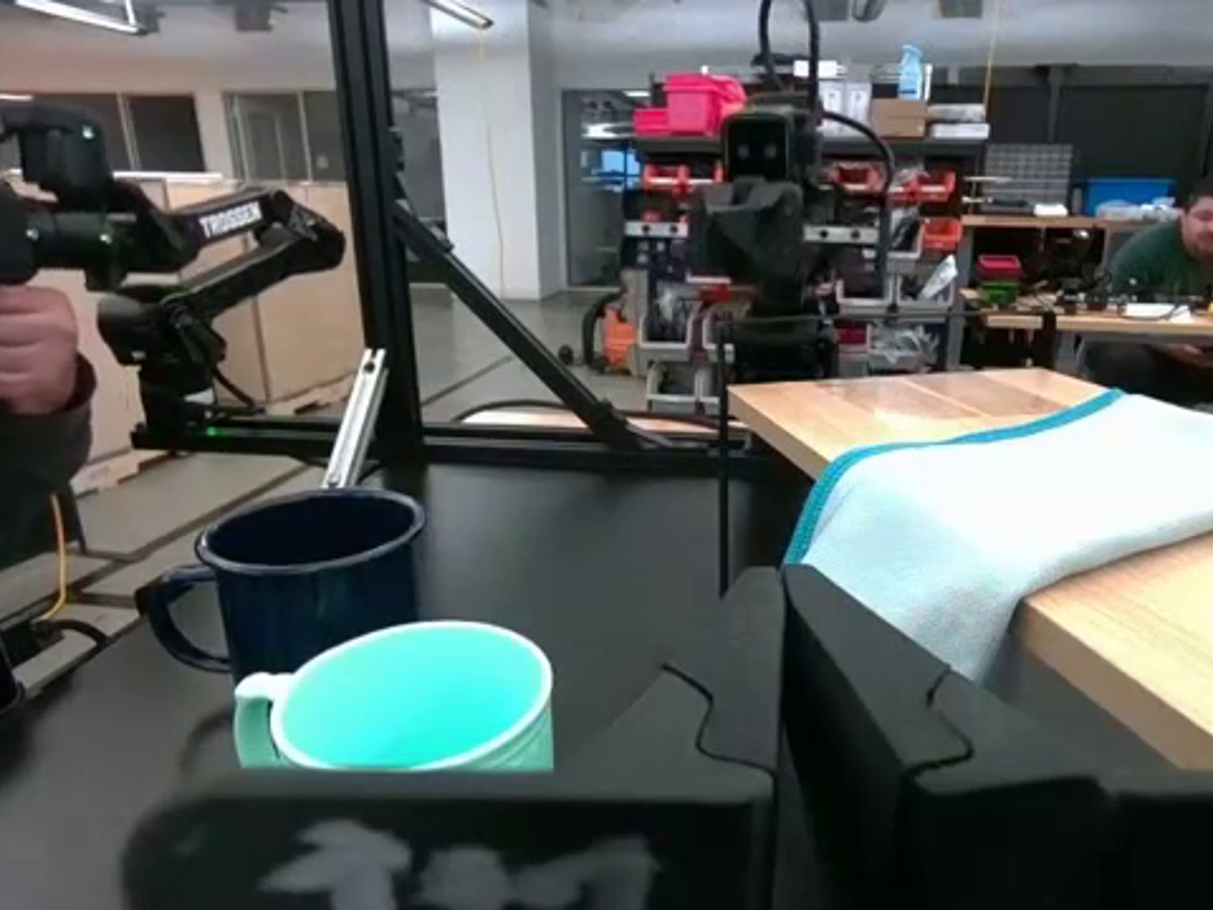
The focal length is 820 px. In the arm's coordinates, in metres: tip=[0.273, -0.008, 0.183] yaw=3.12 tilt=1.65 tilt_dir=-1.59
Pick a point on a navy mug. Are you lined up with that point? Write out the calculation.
Navy mug: at (319, 585)
Where the gripper would land, going straight down: (762, 869)
Error right in the picture ≈ -0.178 m
Error up in the picture ≈ 0.232 m
Picture right, in the arm's axes = (cos(yaw), sin(yaw)) = (cos(3.12), sin(3.12)) = (-1.000, 0.022)
Picture up, in the arm's axes = (-sin(yaw), cos(yaw)) = (-0.022, -1.000)
Move = error right × picture right + error up × picture up = -0.178 × (-1.000, 0.022) + 0.232 × (-0.022, -1.000) = (0.173, -0.236) m
Goal = tip + move = (0.273, -0.008) + (0.173, -0.236) = (0.446, -0.244) m
Distance to move = √(0.173² + (-0.236)²) = 0.293 m
Lined up (within 0.02 m)? 0.293 ≥ 0.02, so no
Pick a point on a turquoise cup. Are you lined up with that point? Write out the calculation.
Turquoise cup: at (425, 698)
Where the gripper would land, going straight down: (762, 869)
Error right in the picture ≈ -0.109 m
Error up in the picture ≈ 0.162 m
Picture right, in the arm's axes = (cos(yaw), sin(yaw)) = (cos(3.12), sin(3.12)) = (-1.000, 0.022)
Picture up, in the arm's axes = (-sin(yaw), cos(yaw)) = (-0.022, -1.000)
Move = error right × picture right + error up × picture up = -0.109 × (-1.000, 0.022) + 0.162 × (-0.022, -1.000) = (0.105, -0.164) m
Goal = tip + move = (0.273, -0.008) + (0.105, -0.164) = (0.378, -0.172) m
Distance to move = √(0.105² + (-0.164)²) = 0.195 m
Lined up (within 0.02 m)? 0.195 ≥ 0.02, so no
